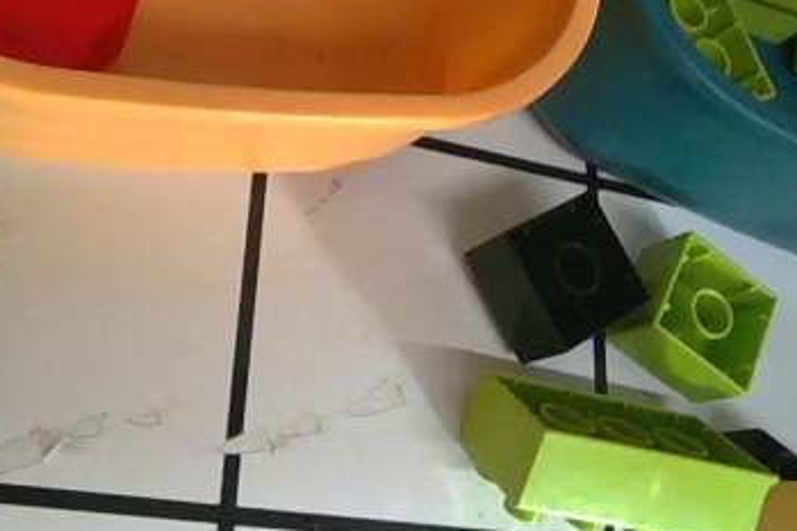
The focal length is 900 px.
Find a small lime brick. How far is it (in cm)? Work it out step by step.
Position in the image: (695, 315)
Edge pixels: (656, 378), (736, 264)
Apparent span = √((736 − 656)² + (378 − 264)²) = 139 px
Physical span ≈ 3.7 cm
Distance from the camera = focal length × physical span / apparent span = 900 × 3.7 / 139 = 24.0 cm
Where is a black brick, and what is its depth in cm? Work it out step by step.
Position in the image: (554, 274)
Edge pixels: (487, 315), (623, 247)
Apparent span = √((623 − 487)² + (315 − 247)²) = 152 px
Physical span ≈ 3.8 cm
Distance from the camera = focal length × physical span / apparent span = 900 × 3.8 / 152 = 22.5 cm
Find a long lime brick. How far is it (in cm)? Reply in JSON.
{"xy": [615, 461], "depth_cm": 19.4}
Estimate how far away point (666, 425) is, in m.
0.23
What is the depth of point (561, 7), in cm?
19.4
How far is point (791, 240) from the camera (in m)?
0.26
